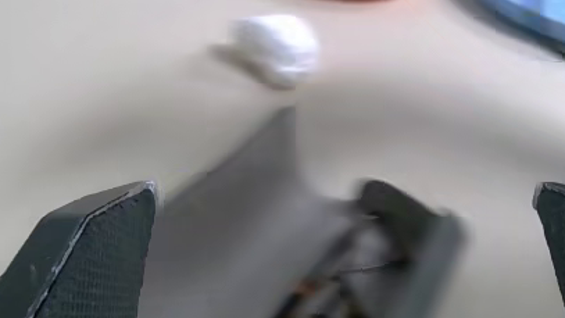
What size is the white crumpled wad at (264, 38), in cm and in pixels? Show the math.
Physical span ≈ 5.7 cm
Opposite edges: (238, 22), (312, 70)
Apparent span = √((312 - 238)² + (70 - 22)²) = 88 px
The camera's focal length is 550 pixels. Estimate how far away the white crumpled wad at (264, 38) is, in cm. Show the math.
Depth = focal length × physical span / apparent span = 550 × 5.7 / 88 = 35.6 cm
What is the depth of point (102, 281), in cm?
7.6
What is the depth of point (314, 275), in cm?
24.3
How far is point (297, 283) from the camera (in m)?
0.24
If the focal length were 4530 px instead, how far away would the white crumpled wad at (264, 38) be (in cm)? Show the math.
Depth = focal length × physical span / apparent span = 4530 × 5.7 / 88 = 293.4 cm
